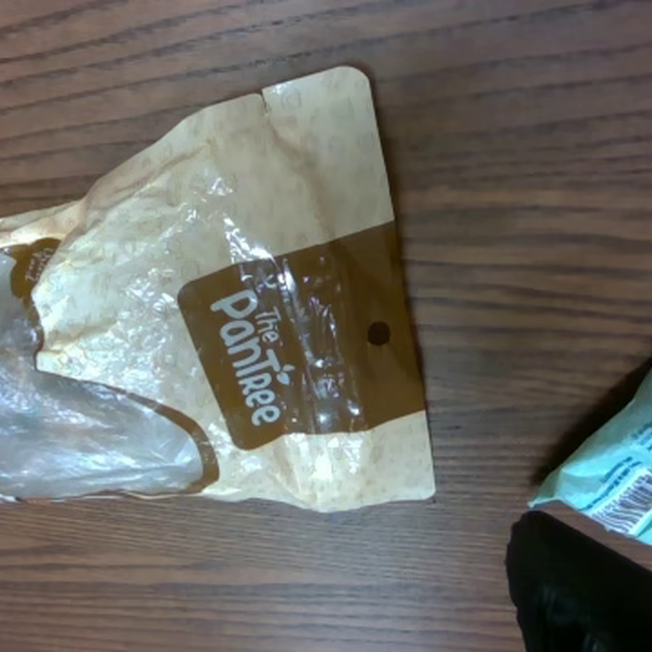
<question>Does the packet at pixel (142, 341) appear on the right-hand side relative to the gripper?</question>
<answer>no</answer>
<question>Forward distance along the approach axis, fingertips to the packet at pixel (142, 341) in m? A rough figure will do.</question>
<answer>0.08 metres</answer>
